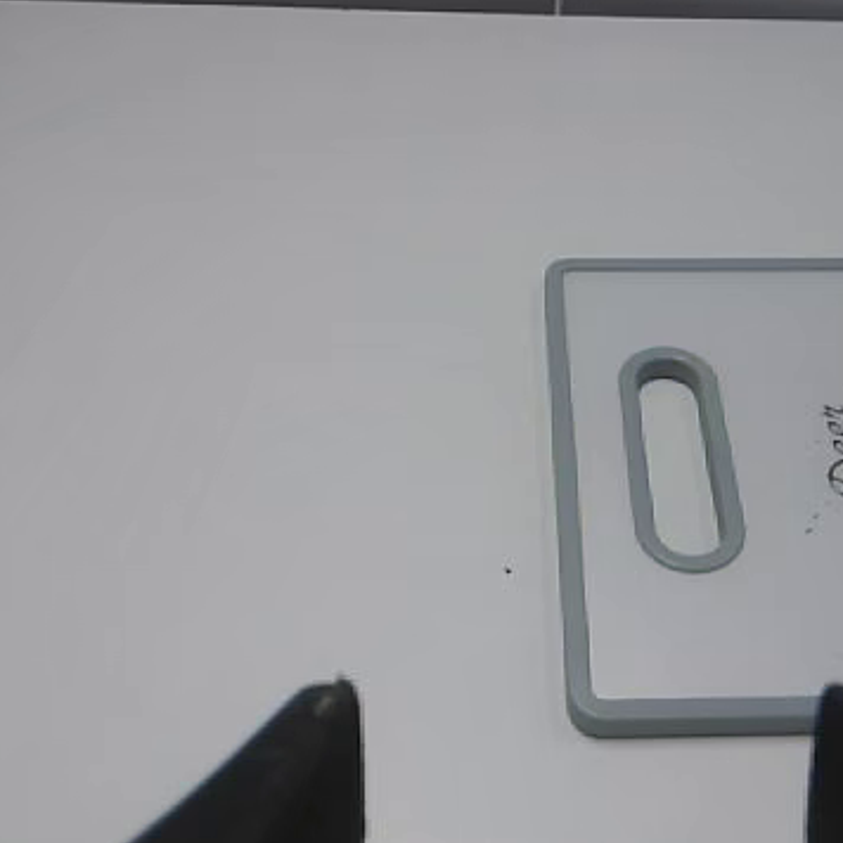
To be level with the cutting board at pixel [766, 562], the gripper must still advance 275mm.
In the left-right direction, the cutting board at pixel [766, 562] is displaced from the claw by 68mm to the right.
